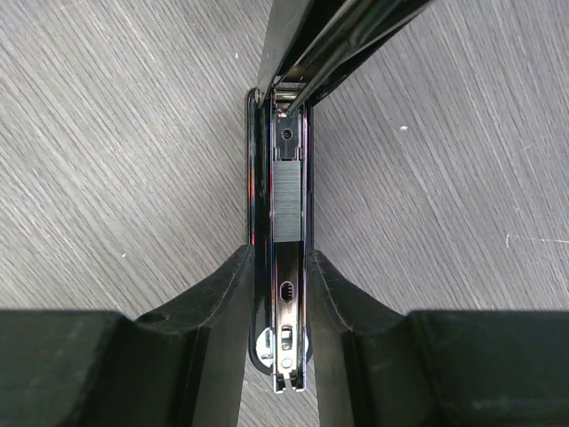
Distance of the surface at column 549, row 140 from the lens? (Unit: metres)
0.196 metres

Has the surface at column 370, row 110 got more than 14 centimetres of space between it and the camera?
yes

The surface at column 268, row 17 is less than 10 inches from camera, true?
yes

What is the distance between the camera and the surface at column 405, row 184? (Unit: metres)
0.188 metres

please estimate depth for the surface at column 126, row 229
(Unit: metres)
0.171 metres

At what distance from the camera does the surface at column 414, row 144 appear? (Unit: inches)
7.3 inches

